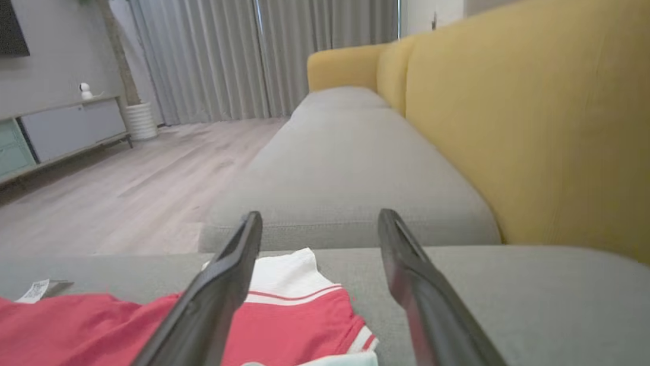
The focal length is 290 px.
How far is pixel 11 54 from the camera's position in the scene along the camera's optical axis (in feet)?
6.22

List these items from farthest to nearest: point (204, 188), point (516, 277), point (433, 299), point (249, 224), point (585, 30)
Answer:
point (204, 188) > point (585, 30) > point (516, 277) > point (249, 224) > point (433, 299)

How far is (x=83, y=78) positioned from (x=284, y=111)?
6.453 feet

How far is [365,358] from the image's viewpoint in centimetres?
18.3

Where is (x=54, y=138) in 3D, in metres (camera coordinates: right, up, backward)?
(-1.882, 0.315, -1.942)

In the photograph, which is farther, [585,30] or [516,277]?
[585,30]

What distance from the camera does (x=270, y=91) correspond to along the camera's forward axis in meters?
3.52

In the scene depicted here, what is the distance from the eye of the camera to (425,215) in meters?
0.50

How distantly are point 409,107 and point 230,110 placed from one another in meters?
2.80

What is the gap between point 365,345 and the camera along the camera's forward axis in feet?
0.65

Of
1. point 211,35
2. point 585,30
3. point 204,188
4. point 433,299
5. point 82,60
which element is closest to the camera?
point 433,299

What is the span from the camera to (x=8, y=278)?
0.35 meters

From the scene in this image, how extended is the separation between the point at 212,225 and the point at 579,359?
51.6cm

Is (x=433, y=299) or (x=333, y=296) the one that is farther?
(x=333, y=296)

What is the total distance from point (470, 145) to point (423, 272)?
673mm

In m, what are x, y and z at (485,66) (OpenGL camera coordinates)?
(0.323, 0.234, -0.602)

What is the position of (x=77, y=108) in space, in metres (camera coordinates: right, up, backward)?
(-1.865, 0.564, -2.125)

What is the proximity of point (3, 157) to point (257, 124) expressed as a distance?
2041 mm

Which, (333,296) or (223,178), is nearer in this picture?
(333,296)

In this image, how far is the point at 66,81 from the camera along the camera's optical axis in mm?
2367

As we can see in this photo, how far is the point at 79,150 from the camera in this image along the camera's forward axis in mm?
2149

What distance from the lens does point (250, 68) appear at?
3.43 m

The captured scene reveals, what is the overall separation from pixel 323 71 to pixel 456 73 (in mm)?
2024
